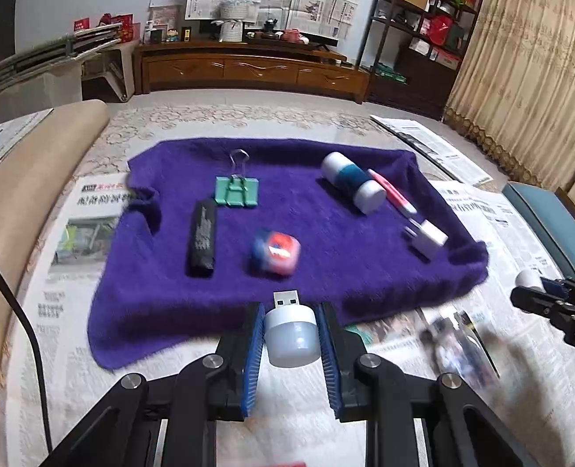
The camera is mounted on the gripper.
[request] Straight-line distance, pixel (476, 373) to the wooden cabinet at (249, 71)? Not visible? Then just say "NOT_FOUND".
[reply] Roughly 2094 mm.
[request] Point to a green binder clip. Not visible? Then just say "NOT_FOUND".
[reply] (237, 190)
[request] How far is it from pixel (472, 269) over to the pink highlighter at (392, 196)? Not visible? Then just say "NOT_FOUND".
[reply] Roughly 134 mm.
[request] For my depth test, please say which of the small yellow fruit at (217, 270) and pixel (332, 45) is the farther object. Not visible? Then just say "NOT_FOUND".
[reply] NOT_FOUND
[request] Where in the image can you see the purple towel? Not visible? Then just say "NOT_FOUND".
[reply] (338, 269)
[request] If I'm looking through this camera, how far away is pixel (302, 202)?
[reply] Roughly 283 mm.
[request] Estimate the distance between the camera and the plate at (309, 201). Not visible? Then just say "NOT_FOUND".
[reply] NOT_FOUND
